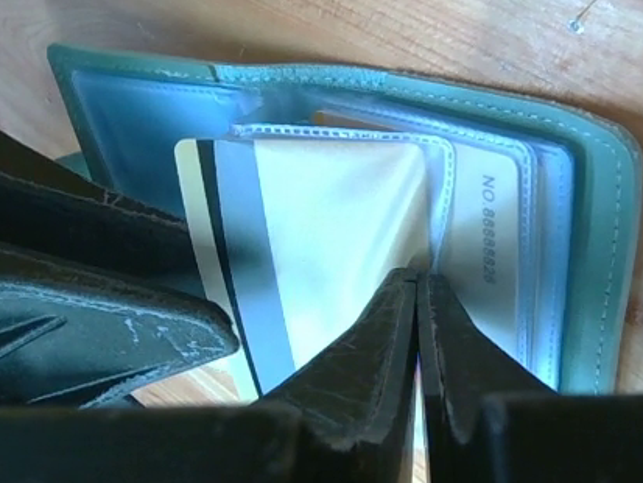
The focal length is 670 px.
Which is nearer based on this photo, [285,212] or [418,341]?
[418,341]

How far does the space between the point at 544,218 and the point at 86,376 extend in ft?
0.361

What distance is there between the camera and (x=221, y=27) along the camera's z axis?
17.1 cm

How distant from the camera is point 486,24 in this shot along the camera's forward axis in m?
0.121

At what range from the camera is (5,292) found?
14.7 centimetres

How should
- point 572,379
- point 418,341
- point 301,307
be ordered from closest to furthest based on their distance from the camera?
point 418,341 < point 572,379 < point 301,307

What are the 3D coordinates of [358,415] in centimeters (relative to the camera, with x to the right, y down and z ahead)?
(0.4, 1.9, 7.3)

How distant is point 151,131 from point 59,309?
2.23 inches

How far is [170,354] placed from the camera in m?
0.154

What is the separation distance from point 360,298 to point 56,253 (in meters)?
0.073

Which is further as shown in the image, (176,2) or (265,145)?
(176,2)

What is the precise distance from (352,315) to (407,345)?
0.192 ft

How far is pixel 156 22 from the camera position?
0.187 metres

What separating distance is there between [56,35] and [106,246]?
95 millimetres

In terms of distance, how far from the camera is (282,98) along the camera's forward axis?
0.158 metres

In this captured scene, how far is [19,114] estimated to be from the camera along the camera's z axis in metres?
0.269

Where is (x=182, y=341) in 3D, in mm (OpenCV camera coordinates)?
(-29, 21, 151)

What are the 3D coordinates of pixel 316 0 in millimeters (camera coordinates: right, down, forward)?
(-1, -53, 146)

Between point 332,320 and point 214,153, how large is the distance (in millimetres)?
47

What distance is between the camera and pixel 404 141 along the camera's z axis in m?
0.133

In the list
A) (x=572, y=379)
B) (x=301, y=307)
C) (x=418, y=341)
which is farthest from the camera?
(x=301, y=307)

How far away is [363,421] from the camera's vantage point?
70 mm

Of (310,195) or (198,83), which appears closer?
(310,195)
